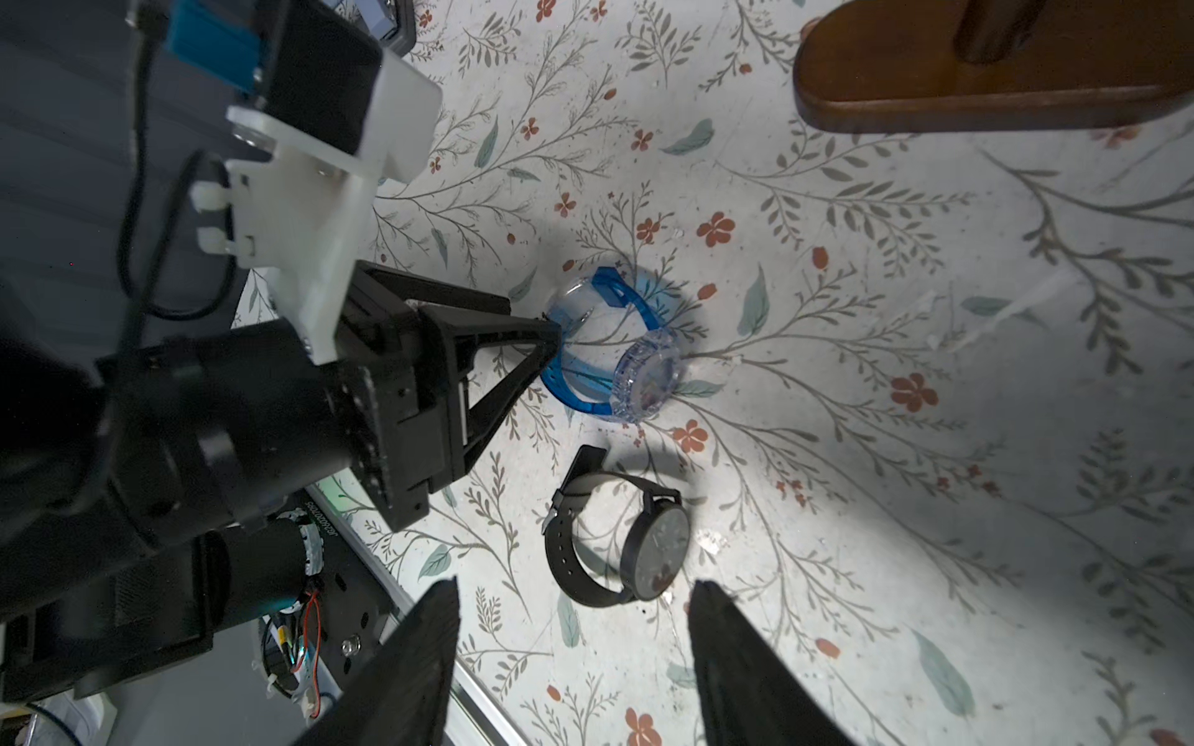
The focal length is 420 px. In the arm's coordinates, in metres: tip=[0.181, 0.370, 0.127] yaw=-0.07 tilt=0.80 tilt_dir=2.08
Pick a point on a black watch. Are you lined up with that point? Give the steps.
Black watch: at (654, 550)
Where the gripper would land, going straight down: (704, 525)
Offset right in the image ≈ -0.014 m
Offset up in the image ≈ -0.006 m
Image right, in the arm's axes = (cos(yaw), sin(yaw)) = (cos(-0.07), sin(-0.07)) = (0.998, -0.070)
Image up, in the arm's axes = (-sin(yaw), cos(yaw)) = (0.070, 0.998)
Move = offset right × image right + offset up × image up = -0.014 × (0.998, -0.070) + (-0.006) × (0.070, 0.998) = (-0.014, -0.005) m
Goal = tip + move = (0.181, 0.370) + (-0.014, -0.005) = (0.167, 0.365) m
Length of the move = √((-0.014)² + (-0.005)²) = 0.015 m
Lined up (within 0.02 m)? 0.015 < 0.02, so yes
